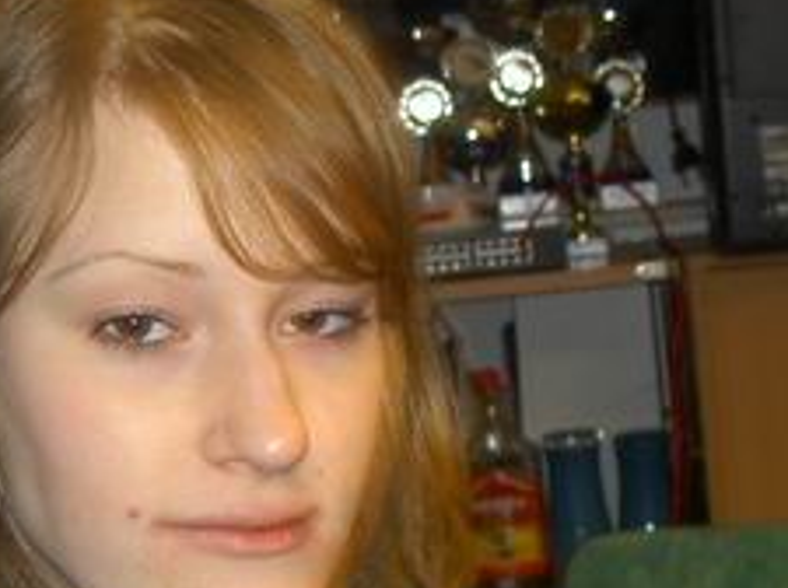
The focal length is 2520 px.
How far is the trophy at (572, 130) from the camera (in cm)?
269.0
